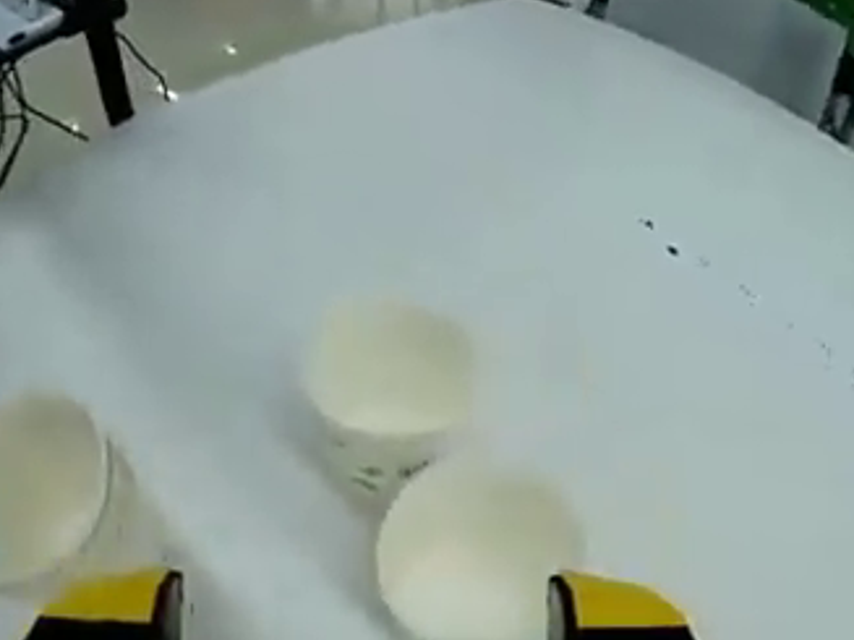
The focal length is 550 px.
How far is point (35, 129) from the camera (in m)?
1.98
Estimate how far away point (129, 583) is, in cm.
9.5
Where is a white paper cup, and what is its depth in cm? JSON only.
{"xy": [390, 367], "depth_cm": 21.8}
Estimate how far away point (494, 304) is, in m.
0.35
